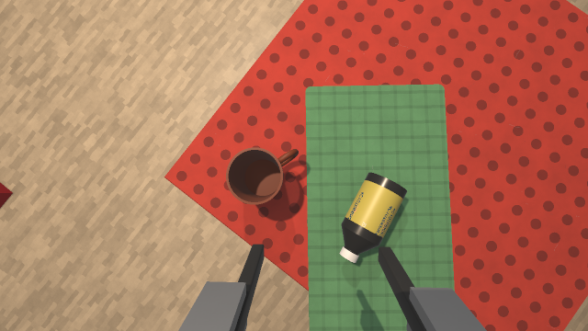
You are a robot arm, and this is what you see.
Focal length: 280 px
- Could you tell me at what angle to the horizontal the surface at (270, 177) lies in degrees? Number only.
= 0
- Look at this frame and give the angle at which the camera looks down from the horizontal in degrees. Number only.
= 86
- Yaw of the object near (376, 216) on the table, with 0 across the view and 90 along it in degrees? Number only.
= 61
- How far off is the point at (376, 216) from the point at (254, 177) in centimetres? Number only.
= 22.1
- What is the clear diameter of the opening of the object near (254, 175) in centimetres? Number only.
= 7.7
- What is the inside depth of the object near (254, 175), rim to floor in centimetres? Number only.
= 9.7
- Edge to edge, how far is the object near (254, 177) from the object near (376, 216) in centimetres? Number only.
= 11.9
